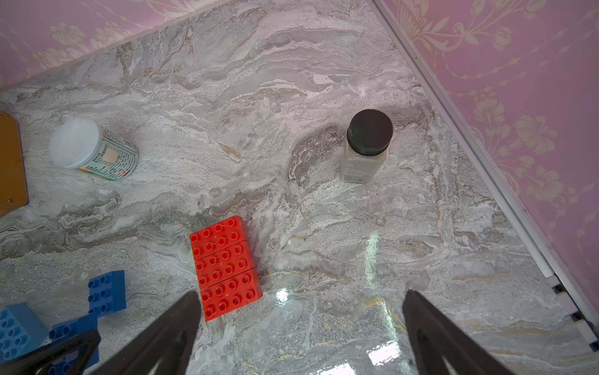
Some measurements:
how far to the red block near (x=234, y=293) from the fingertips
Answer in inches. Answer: Estimated at 7.0 inches.
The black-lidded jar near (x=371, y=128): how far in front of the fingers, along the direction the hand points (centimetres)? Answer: It's 14.5 centimetres.
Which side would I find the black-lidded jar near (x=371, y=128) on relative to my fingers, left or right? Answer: Right, I think.
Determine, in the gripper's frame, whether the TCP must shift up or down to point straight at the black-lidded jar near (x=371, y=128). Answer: Go up.
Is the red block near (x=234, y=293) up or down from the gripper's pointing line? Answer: It's down in the gripper's frame.
